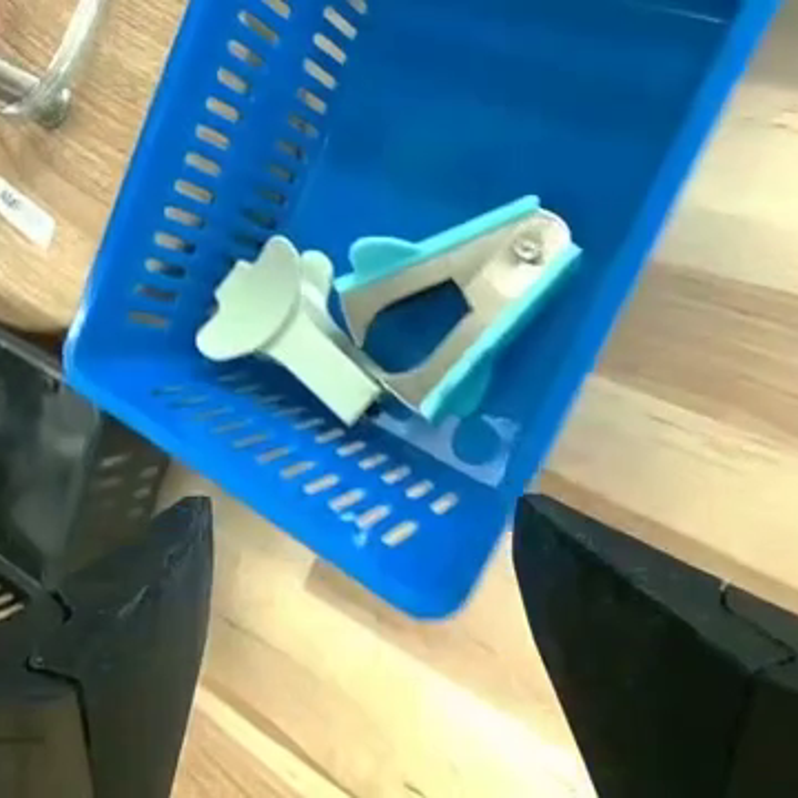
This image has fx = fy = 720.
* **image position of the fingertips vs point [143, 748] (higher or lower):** higher
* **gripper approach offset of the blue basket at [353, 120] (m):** 0.11
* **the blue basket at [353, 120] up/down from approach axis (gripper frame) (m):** up: 0.06
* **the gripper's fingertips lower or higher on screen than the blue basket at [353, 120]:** lower
